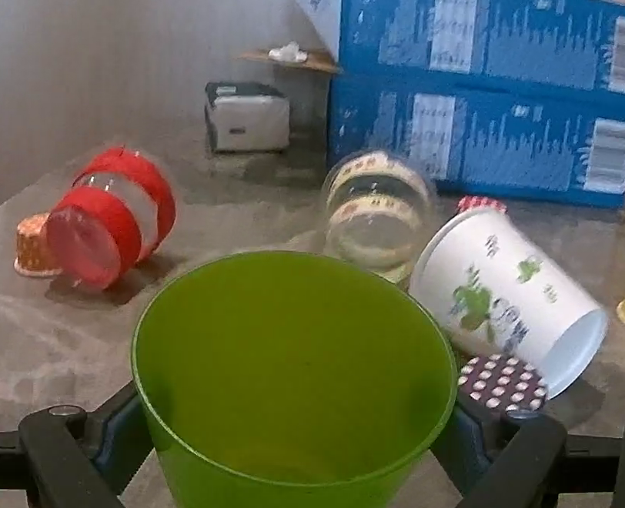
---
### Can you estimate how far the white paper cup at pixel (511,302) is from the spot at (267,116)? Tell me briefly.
approx 43.7 cm

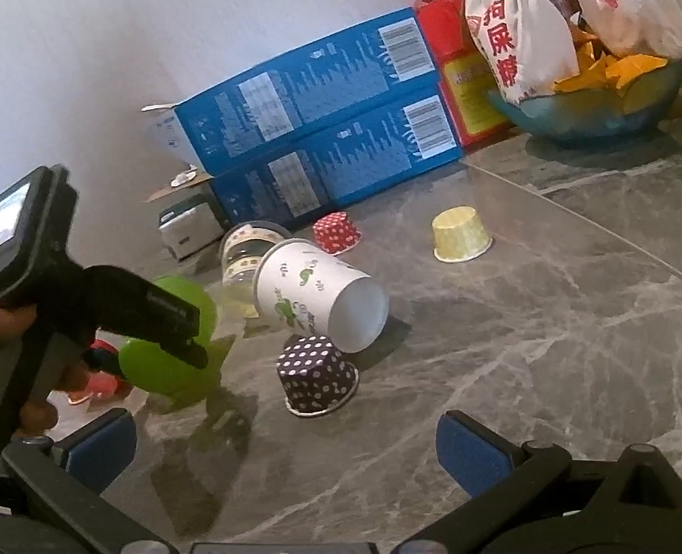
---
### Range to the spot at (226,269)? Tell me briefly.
Roughly 40.5 cm from the viewpoint.

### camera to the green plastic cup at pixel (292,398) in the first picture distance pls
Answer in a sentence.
The camera is 15.2 cm from the green plastic cup at pixel (292,398) in the first picture.

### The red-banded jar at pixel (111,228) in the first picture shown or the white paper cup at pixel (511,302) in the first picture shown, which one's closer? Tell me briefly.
I'd say the white paper cup.

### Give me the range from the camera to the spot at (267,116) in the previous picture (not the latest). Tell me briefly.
61.6 cm from the camera.

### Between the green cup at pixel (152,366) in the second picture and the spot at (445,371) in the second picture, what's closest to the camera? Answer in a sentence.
The spot at (445,371) in the second picture is closer to the camera.

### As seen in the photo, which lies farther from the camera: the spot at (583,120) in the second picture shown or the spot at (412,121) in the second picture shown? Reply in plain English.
The spot at (412,121) in the second picture shown, I'd say.

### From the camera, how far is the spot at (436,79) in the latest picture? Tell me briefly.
That's 54.1 cm.

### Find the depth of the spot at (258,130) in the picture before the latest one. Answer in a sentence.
The camera is 61.9 cm from the spot at (258,130) in the picture before the latest one.

